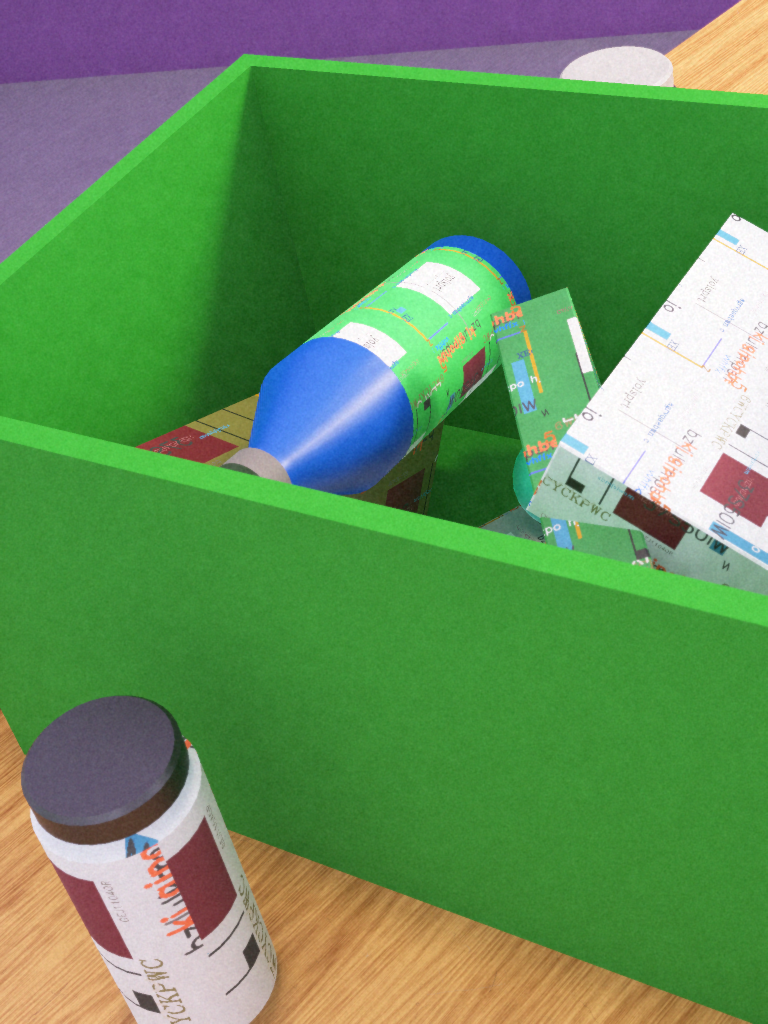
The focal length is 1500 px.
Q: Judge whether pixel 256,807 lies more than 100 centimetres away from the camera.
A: no
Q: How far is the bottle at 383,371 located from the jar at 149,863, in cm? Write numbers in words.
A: twenty-three centimetres
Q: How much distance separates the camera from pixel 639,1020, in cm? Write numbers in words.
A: fifty-seven centimetres
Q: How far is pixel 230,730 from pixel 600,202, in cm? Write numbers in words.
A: thirty centimetres
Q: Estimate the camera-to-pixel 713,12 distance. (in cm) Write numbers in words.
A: three hundred twelve centimetres
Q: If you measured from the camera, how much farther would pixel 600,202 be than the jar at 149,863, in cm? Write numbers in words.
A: nineteen centimetres
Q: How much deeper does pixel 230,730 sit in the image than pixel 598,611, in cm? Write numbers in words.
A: sixteen centimetres
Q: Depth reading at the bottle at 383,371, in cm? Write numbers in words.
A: sixty-three centimetres
